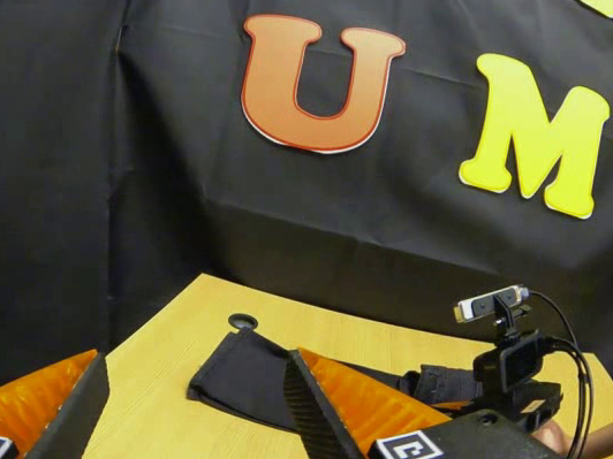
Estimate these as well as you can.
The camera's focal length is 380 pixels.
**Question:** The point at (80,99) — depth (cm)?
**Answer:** 58.3 cm

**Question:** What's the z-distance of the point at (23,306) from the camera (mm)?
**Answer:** 603 mm

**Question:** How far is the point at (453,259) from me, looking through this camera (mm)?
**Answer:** 686 mm

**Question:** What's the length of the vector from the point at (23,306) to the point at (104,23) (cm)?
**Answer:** 72.2 cm

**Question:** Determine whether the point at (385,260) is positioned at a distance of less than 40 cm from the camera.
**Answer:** no

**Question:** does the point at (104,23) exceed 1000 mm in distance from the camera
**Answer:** no

